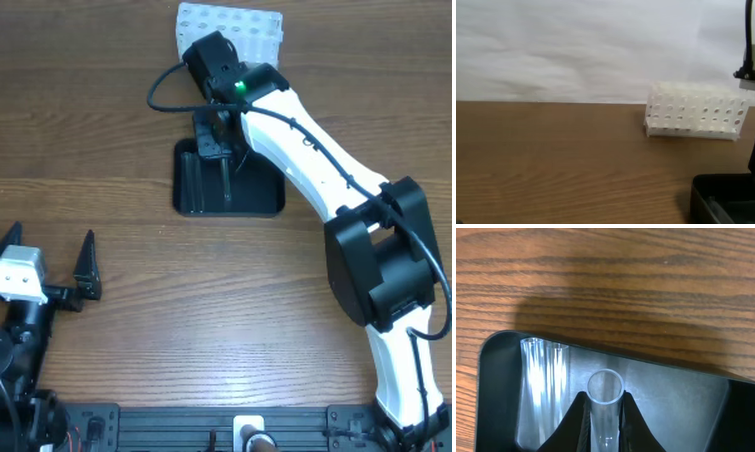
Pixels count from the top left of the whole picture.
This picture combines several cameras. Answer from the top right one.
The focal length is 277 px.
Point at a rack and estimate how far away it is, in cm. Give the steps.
Location: (697, 112)
Endpoints: (646, 108), (745, 113)
Apparent span = √((745 - 646)² + (113 - 108)²) = 99 px
True span ≈ 18.2 cm
Distance from the camera = focal length × true span / apparent span = 277 × 18.2 / 99 = 50.9 cm
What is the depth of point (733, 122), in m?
0.510
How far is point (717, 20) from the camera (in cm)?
58.0
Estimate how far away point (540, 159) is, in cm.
44.1
